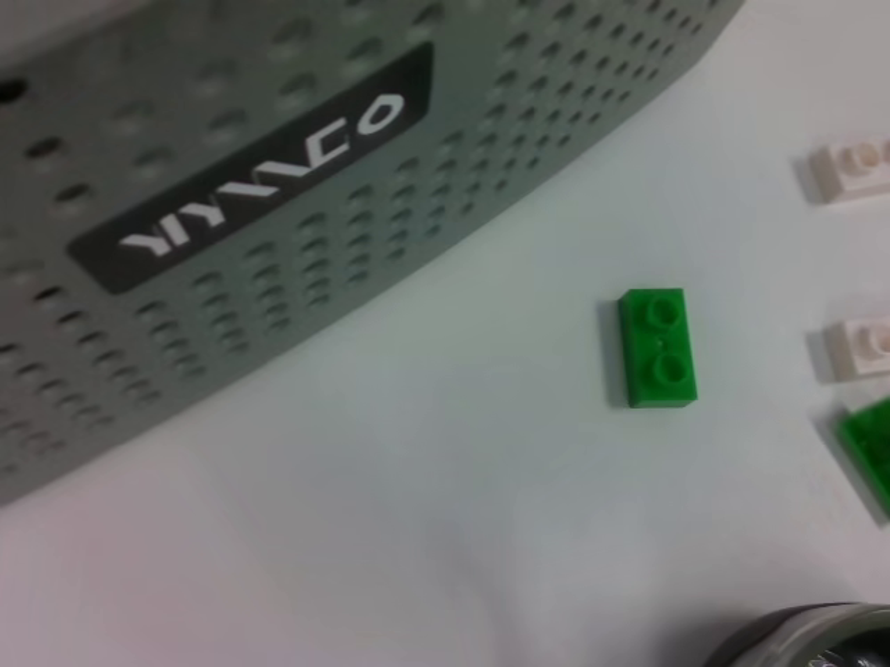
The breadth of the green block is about 18 mm.
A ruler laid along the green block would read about 33 mm.
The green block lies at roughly 233 mm from the camera.
